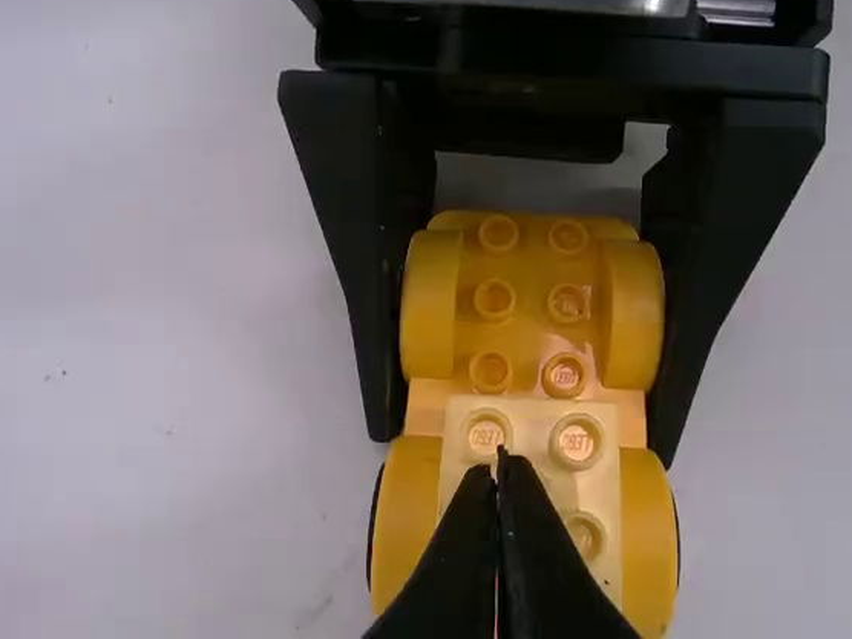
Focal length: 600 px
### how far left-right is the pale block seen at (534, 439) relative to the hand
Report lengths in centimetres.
0.7 cm to the right

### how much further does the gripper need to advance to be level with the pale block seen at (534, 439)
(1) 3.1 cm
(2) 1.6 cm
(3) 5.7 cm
2

